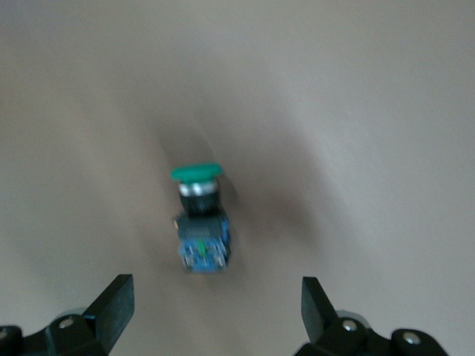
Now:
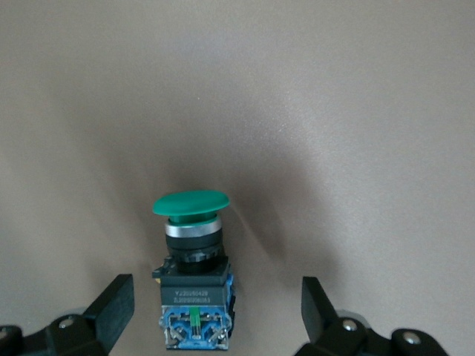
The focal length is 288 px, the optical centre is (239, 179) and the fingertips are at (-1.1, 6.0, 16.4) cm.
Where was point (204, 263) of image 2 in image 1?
[206, 213]
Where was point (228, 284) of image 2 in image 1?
[224, 227]
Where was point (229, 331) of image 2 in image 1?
[226, 259]
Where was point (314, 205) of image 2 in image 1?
[303, 172]
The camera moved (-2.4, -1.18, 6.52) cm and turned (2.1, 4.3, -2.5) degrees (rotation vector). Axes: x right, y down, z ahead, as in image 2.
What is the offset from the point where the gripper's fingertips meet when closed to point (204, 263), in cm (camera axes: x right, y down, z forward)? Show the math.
Match in image 1: (206, 213)
Lens distortion: small
With the camera's turn undone = (206, 213) rotated by (-2.1, -4.3, 2.5) degrees = (182, 222)
Disparity in y = 222 − 263 = -41 px
Pixels from centre = 222 − 179 = 43 px
Depth = (focal length × move down − pixels from centre × move ahead) ÷ disparity = (288 × (-1.18) − 43 × 6.52) ÷ (-41) = (-339.84 − 280.36) ÷ (-41) = -620.2 ÷ (-41) = 15.1 cm
Right of the camera = (x − centre x) × depth ÷ focal length = (204 − 239) × 15.1 ÷ 288 = -1.8 cm
Down from the camera = (y − centre y) × depth ÷ focal length = (263 − 179) × 15.1 ÷ 288 = 4.4 cm
From the fingertips = (right, down, depth) − fingertips = (-1.8, 4.4, 15.1) − (-1.1, 6.0, 16.4) = (-0.7, -1.6, -1.3) cm
Would the fingertips close on that exact spot? maybe
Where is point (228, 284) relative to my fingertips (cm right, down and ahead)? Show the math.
Match in image 1: (224, 227)
Lens distortion: small
With the camera's turn undone = (224, 227) rotated by (-2.1, -4.3, 2.5) degrees = (200, 237)
Disparity in y = 237 − 284 = -47 px
Pixels from centre = 237 − 179 = 58 px
Depth = (focal length × move down − pixels from centre × move ahead) ÷ disparity = (288 × (-1.18) − 58 × 6.52) ÷ (-47) = (-339.84 − 378.16) ÷ (-47) = -718 ÷ (-47) = 15.3 cm
Right of the camera = (x − centre x) × depth ÷ focal length = (228 − 239) × 15.3 ÷ 288 = -0.6 cm
Down from the camera = (y − centre y) × depth ÷ focal length = (284 − 179) × 15.3 ÷ 288 = 5.6 cm
From the fingertips = (right, down, depth) − fingertips = (-0.6, 5.6, 15.3) − (-1.1, 6.0, 16.4) = (0.5, -0.4, -1.1) cm
Would the fingertips close on that exact spot? yes
